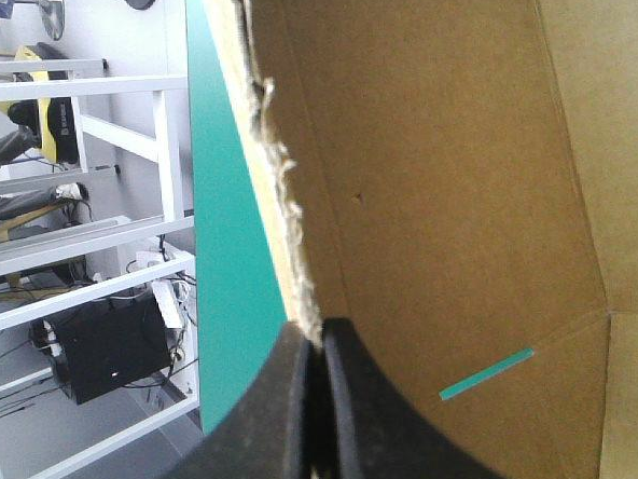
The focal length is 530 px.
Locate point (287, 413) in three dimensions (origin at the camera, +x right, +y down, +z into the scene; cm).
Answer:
(-0.5, 2.6, 8.0)

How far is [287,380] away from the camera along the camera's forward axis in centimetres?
9.0

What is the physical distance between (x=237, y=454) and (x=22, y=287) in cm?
375.9

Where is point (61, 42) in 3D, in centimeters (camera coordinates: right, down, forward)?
(-145.7, -111.8, 299.4)

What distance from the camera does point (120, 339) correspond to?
2.154m

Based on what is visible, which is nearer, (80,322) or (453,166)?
(453,166)

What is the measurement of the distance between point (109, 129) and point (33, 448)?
5.137ft

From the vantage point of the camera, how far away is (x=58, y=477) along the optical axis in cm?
205.9

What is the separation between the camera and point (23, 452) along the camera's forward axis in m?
2.566

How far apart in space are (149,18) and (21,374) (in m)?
1.825

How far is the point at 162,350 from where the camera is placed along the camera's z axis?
2.314 metres

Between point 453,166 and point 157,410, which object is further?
point 157,410

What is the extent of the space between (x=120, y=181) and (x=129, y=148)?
601 millimetres

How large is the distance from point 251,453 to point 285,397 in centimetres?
1.5

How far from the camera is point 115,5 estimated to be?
236.7 centimetres

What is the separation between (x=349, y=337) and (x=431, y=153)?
97mm

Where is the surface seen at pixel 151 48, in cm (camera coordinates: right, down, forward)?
(-70.3, -80.4, 221.3)

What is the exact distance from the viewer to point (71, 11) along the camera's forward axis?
277.5cm

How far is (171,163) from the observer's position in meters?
2.021

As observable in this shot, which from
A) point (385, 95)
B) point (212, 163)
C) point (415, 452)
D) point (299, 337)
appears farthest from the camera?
point (212, 163)

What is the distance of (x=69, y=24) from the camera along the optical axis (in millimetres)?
2846

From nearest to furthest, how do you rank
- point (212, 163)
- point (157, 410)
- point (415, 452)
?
point (415, 452) < point (212, 163) < point (157, 410)

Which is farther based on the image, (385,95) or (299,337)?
(385,95)
